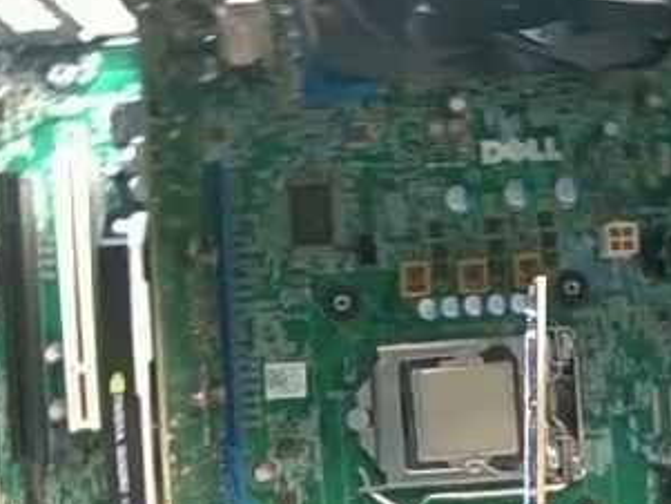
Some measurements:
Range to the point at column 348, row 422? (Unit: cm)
Estimated at 28.2 cm.
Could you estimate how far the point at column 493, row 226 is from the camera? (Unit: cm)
Roughly 28.8 cm.
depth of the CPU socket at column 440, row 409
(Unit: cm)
Roughly 27.8 cm.
